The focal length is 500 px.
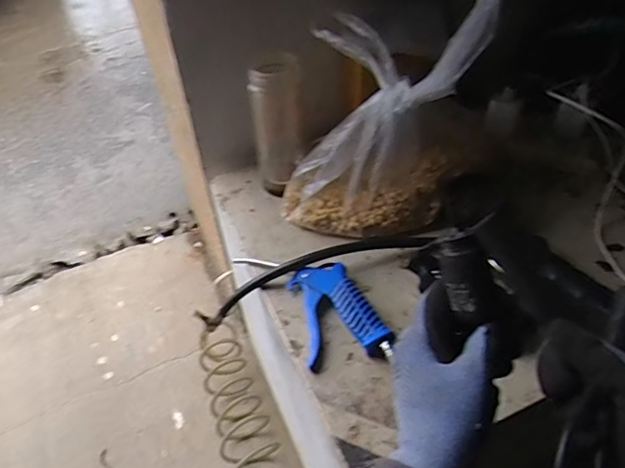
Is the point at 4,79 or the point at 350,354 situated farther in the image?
the point at 4,79

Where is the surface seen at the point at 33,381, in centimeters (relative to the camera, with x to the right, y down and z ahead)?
(-53.7, 28.4, 96.8)

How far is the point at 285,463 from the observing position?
850 millimetres

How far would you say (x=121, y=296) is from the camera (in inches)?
43.51

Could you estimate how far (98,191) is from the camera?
1.40 meters

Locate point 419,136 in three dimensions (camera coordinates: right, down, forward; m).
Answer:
(0.121, -0.110, 0.569)

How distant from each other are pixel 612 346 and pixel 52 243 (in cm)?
128.6

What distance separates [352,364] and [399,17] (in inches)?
18.62

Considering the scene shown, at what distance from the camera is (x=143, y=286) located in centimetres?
111.7

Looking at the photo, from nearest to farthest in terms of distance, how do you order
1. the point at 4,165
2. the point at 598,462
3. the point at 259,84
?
the point at 598,462 < the point at 259,84 < the point at 4,165

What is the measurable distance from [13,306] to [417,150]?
37.53 inches

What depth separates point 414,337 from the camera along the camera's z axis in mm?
353

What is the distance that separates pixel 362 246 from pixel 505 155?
22.5cm

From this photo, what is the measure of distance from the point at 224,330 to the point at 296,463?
0.864 ft

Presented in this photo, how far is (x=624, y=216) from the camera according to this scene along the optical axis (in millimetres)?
585

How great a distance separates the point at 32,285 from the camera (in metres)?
1.14

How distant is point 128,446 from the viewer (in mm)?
880

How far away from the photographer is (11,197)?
1.40 metres

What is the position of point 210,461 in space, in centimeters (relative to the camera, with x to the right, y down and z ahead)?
(-17.2, 38.4, 85.8)

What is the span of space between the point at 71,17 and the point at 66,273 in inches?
64.52

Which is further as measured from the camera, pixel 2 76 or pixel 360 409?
pixel 2 76

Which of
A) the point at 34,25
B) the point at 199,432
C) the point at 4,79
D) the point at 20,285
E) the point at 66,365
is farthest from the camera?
the point at 34,25

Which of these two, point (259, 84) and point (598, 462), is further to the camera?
point (259, 84)
